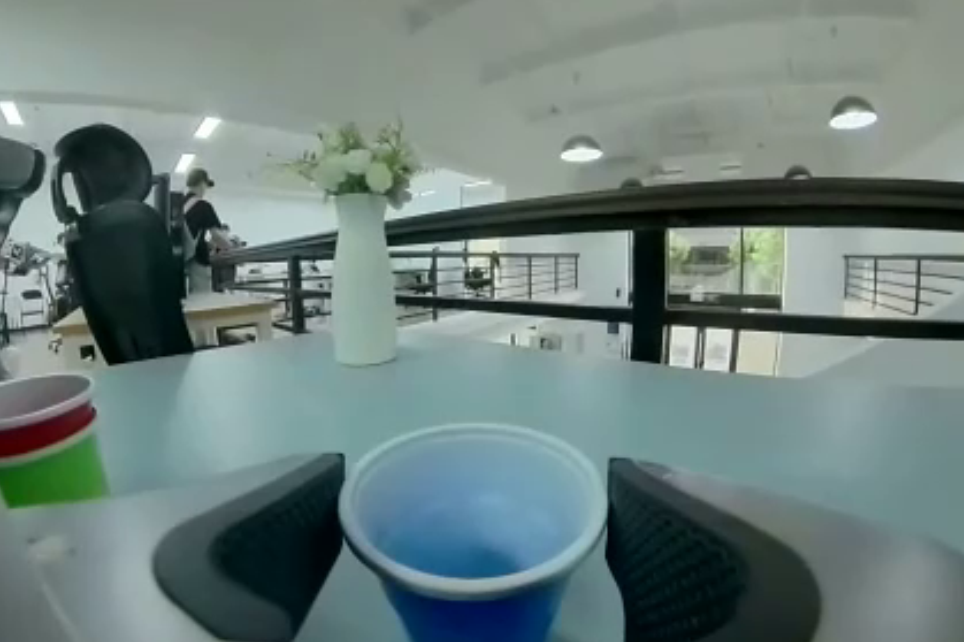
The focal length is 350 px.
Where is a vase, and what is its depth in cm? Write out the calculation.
Pixel: (364, 321)
Opposite edges: (334, 279), (392, 279)
Size in pixels = 392 - 334 = 58 px
True size: about 8.3 cm
Distance = focal length * true size / size in pixels = 350 * 8.3 / 58 = 50.1 cm
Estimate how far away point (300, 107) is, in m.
2.83
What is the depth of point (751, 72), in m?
3.23
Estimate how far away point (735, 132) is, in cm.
421.2
